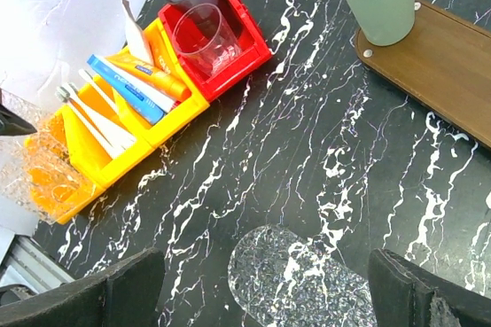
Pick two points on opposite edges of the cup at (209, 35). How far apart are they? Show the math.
Actual size ≈ 7.5 cm
Opposite edges: (184, 57), (226, 22)
Size in the image = √((226 - 184)² + (57 - 22)²) = 55 px
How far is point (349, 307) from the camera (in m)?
0.394
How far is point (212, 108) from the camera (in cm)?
57.1
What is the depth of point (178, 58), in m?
0.514
